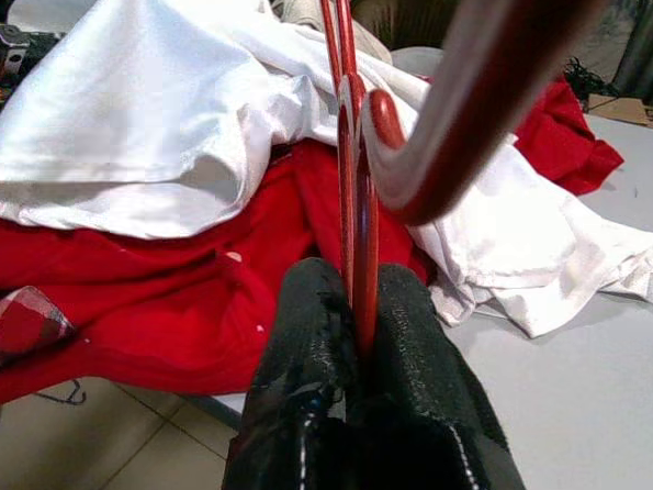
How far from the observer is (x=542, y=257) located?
286mm

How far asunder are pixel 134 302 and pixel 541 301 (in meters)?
0.236

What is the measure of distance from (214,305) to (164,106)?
12.1 cm

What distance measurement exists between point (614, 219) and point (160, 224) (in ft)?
1.237

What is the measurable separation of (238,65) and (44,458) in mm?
895

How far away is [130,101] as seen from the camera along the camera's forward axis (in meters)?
0.255

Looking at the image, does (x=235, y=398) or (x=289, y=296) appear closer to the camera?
(x=289, y=296)

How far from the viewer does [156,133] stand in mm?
247

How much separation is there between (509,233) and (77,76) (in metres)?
0.273

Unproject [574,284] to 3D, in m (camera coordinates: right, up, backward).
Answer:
(0.159, -0.025, -0.287)

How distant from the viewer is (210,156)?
23.7 centimetres

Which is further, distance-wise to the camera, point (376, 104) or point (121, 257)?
point (121, 257)

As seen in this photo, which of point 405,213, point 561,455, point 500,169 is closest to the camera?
point 405,213

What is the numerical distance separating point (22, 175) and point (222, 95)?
113 mm

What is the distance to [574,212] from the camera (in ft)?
1.128

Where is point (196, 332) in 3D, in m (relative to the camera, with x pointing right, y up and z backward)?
(-0.063, -0.042, -0.215)

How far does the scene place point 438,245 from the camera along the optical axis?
25.0cm

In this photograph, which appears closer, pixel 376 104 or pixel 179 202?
pixel 376 104

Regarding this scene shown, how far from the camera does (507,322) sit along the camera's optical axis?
0.270 m

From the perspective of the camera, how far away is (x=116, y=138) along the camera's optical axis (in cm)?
24.2

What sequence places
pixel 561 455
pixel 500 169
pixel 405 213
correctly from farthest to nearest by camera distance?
pixel 500 169 > pixel 561 455 > pixel 405 213

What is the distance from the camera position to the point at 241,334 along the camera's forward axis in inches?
8.10

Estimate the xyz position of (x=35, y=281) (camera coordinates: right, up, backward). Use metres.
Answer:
(-0.150, -0.019, -0.227)
